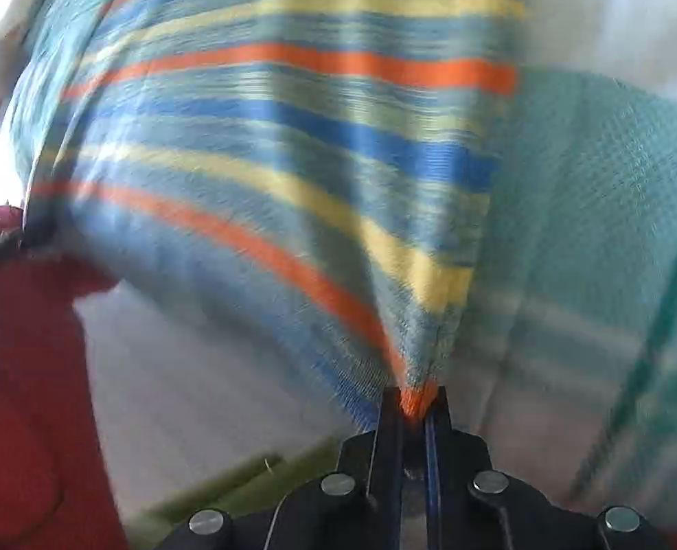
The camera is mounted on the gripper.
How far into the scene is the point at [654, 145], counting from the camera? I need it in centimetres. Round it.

about 9 centimetres

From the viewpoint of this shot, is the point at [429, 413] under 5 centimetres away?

no

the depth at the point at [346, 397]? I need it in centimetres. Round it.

about 14 centimetres

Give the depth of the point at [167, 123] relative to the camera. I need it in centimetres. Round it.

about 19 centimetres

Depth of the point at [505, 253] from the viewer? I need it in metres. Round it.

about 0.11 metres

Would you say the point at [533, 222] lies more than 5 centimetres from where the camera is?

yes

